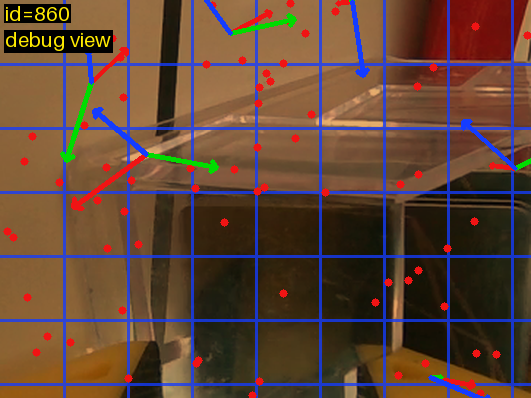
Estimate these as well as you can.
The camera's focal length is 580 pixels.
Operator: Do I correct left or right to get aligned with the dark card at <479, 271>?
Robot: right
